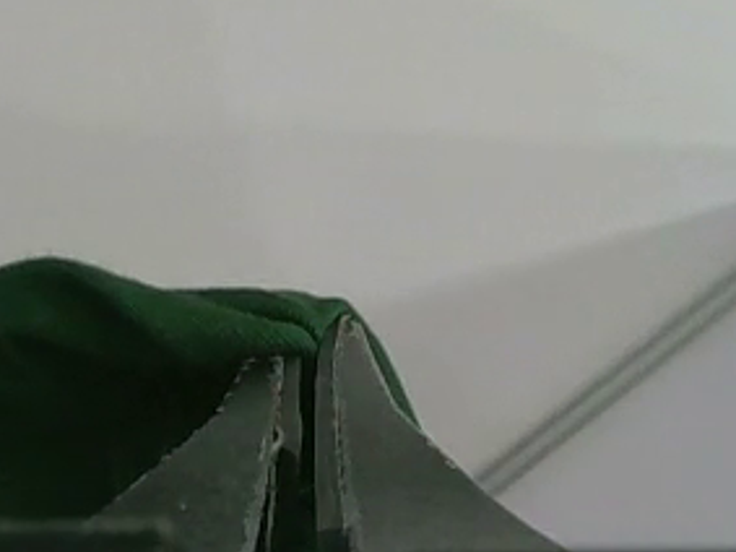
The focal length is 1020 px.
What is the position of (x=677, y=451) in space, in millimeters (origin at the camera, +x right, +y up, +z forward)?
(319, -181, 1079)

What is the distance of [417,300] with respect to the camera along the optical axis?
0.982 metres

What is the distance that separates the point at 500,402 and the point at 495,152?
1.076ft

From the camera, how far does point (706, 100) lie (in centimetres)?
94.4

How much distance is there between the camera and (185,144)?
2.603ft

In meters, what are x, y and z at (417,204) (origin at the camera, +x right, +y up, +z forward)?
(0.043, 0.064, 0.910)

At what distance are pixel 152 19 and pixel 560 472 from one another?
2.253 feet

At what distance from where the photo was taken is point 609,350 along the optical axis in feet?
3.675

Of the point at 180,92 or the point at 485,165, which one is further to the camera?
the point at 485,165

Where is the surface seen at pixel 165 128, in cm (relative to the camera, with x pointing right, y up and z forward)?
(-15.8, 11.4, 78.0)

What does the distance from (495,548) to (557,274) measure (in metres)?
0.964

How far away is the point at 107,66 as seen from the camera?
2.402ft

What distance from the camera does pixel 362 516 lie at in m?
0.082

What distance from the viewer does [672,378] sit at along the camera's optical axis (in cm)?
111.4

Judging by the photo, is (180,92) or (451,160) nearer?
(180,92)

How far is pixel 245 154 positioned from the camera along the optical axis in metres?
0.819

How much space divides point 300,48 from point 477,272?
1.025 ft

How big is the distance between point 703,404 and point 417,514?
106.5cm

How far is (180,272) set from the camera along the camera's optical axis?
871 mm

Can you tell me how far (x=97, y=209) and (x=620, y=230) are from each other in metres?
0.507
